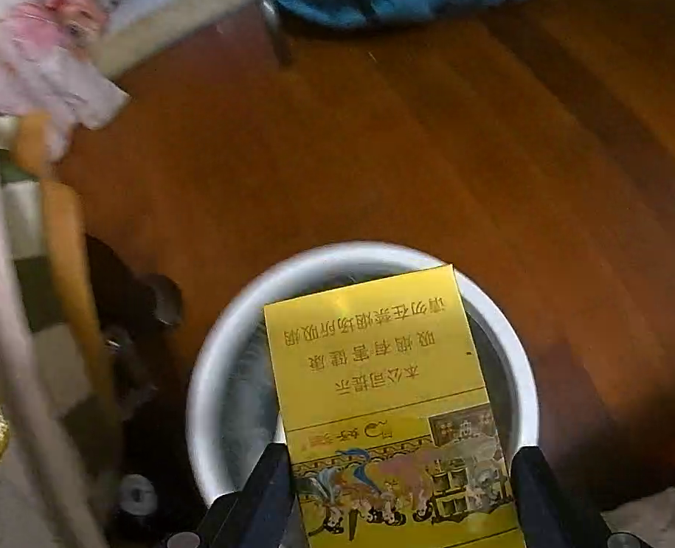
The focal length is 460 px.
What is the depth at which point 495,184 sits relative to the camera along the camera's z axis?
0.654 meters

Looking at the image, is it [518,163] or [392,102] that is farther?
[392,102]

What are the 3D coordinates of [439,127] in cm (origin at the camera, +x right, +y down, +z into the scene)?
(16.2, -24.7, 71.9)

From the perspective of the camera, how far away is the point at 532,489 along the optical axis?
0.089 m

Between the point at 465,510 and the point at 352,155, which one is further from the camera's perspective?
the point at 352,155

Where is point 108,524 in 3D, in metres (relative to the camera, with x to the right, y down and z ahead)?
(-0.261, 0.256, 0.396)

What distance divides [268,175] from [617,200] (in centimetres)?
56.5

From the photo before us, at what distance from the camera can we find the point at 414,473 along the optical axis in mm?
105

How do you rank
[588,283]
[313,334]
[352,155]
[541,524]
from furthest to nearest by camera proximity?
[352,155], [588,283], [313,334], [541,524]

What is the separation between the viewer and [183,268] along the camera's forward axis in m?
0.722

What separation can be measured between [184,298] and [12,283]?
1.281 feet

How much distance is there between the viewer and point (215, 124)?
2.775 feet

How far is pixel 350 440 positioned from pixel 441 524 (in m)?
0.032

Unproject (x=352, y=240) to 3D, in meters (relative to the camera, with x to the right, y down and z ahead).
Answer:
(0.021, -0.049, 0.668)

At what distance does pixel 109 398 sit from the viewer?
442 millimetres

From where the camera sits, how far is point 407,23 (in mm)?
853

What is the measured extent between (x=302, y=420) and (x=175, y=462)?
0.544 metres

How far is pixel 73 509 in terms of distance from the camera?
0.265 meters

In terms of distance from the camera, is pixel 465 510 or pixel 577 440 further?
pixel 577 440

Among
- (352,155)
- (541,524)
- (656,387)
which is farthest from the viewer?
(352,155)

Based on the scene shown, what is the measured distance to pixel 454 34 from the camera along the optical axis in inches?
32.12

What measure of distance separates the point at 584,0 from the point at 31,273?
1.152 metres

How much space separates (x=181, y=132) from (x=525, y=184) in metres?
0.659
